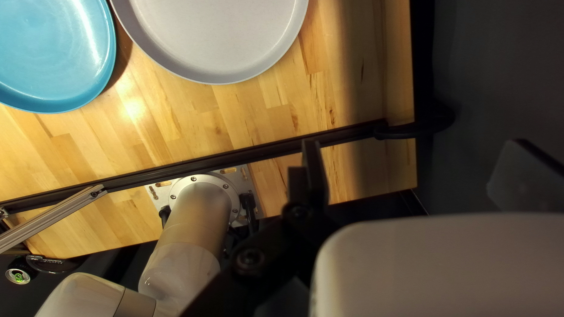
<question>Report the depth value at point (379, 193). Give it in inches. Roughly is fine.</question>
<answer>Roughly 22 in</answer>
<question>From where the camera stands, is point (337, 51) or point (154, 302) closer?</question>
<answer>Point (154, 302)</answer>
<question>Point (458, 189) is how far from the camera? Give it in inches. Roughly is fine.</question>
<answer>Roughly 23 in</answer>
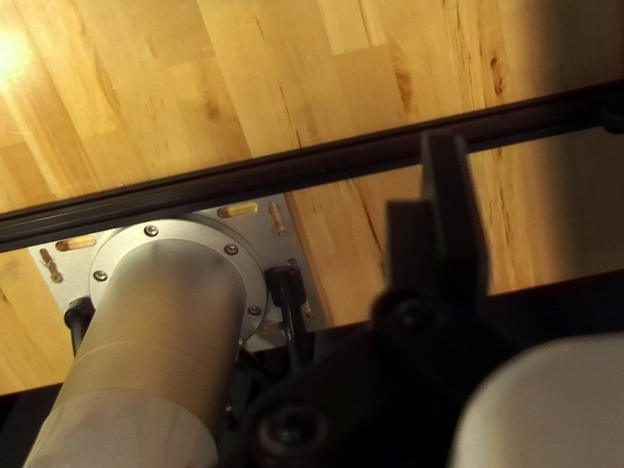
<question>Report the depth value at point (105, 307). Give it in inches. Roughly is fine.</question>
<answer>Roughly 20 in</answer>
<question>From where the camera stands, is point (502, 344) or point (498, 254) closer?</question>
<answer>Point (502, 344)</answer>
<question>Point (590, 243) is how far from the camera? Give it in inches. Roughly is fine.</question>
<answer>Roughly 22 in</answer>
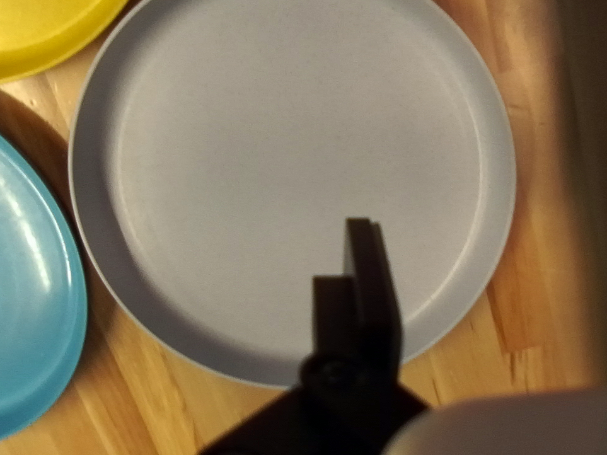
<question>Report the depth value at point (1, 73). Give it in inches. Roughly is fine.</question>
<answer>Roughly 15 in</answer>
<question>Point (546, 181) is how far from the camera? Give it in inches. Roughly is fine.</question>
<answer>Roughly 15 in</answer>
